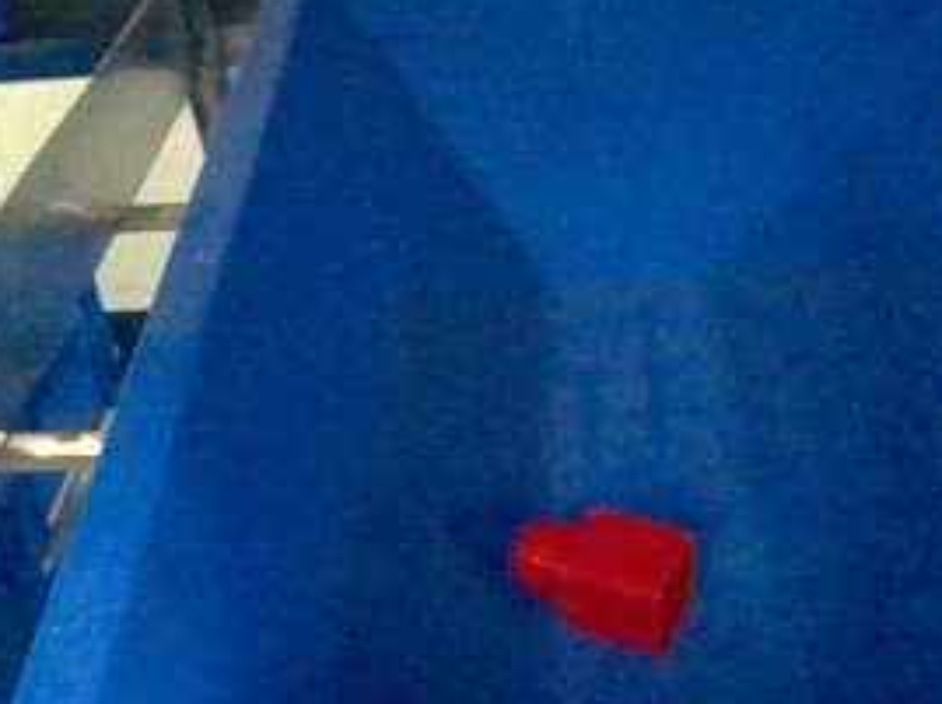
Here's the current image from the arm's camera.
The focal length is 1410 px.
**Do you know how wide the small red plastic block is?
A. 88 mm B. 9 mm C. 40 mm D. 19 mm**
C.

